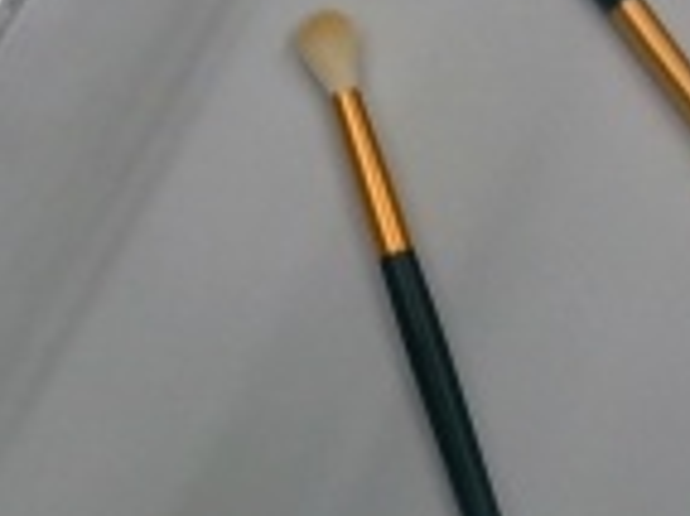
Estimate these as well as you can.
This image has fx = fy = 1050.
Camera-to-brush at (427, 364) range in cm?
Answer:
21.0 cm
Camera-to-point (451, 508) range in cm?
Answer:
20.9 cm
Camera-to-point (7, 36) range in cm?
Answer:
22.3 cm
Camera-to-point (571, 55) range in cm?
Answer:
22.8 cm
